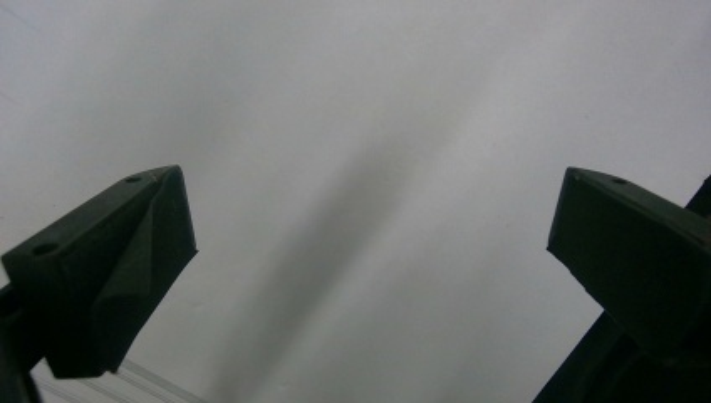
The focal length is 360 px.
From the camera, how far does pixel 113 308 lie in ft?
0.205

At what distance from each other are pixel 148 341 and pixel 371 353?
101 millimetres

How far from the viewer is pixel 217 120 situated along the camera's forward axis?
0.151m

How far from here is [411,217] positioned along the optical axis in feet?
0.541

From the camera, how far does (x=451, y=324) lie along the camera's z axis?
6.86 inches

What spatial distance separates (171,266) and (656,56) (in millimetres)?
215

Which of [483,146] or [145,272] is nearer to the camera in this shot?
[145,272]

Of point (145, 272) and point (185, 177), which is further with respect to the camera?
point (185, 177)

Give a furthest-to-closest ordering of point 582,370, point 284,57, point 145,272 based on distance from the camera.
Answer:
point 582,370, point 284,57, point 145,272

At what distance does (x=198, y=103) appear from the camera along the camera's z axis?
0.490ft

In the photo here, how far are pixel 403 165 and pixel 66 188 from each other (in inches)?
5.58

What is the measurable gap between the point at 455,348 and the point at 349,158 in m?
0.105

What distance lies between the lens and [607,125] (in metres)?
0.168

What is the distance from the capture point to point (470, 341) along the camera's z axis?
176 mm

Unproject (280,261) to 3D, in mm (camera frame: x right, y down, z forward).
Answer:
(-33, 27, 162)

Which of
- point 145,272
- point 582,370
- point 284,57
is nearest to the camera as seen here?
point 145,272

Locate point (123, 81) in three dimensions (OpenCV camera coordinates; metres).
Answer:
(-0.093, -0.048, 0.145)

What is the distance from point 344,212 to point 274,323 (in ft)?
0.198

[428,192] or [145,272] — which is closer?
[145,272]

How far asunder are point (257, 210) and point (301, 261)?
3.0 cm

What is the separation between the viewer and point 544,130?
16.5 centimetres

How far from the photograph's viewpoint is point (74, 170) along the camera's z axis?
5.83 inches

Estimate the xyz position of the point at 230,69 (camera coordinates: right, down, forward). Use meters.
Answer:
(-0.051, -0.054, 0.149)
